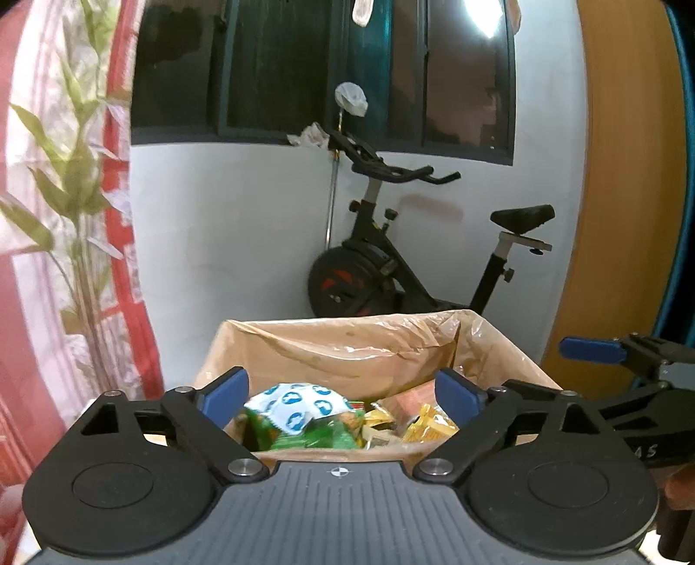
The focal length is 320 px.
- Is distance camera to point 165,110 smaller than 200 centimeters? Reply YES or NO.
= YES
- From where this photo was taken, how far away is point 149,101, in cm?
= 90.9
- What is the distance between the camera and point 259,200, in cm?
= 131.6
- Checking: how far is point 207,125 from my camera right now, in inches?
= 45.3
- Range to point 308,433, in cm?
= 22.0
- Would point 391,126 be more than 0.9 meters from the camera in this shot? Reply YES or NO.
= YES
